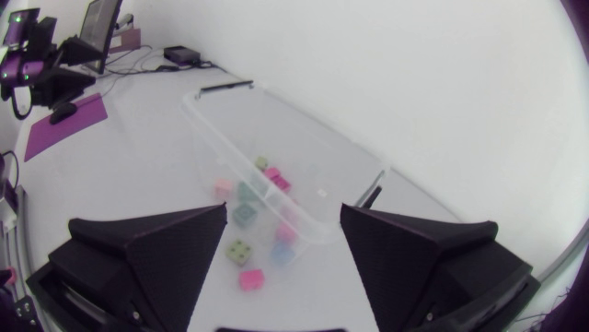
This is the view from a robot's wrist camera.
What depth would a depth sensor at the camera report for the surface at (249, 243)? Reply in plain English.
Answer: 32.0 centimetres.
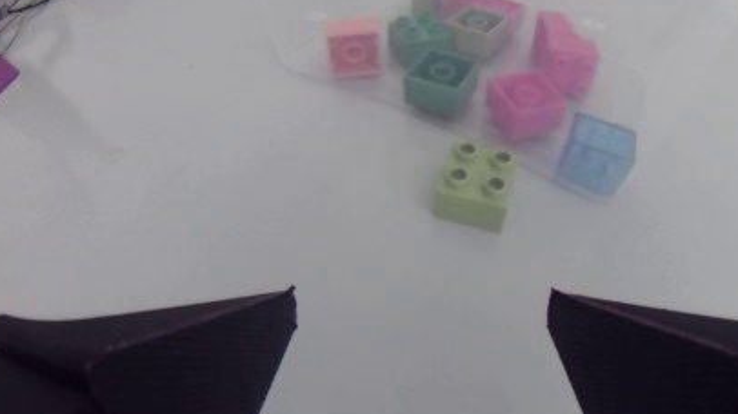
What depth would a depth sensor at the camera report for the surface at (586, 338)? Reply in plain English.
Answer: 7.6 centimetres.
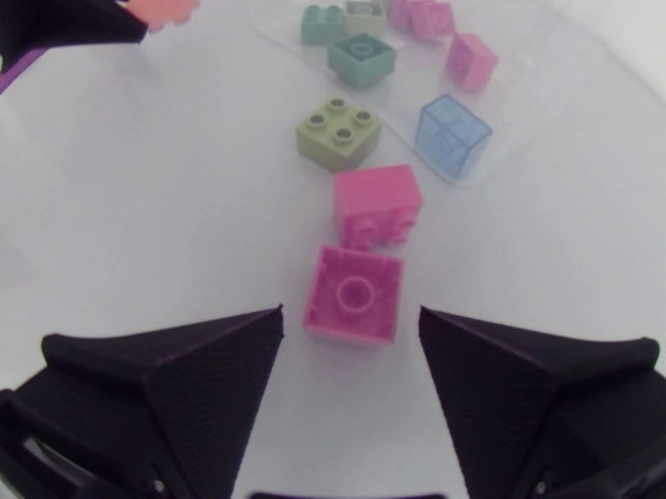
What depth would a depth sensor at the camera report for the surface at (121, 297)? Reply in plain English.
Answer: 13.0 centimetres.
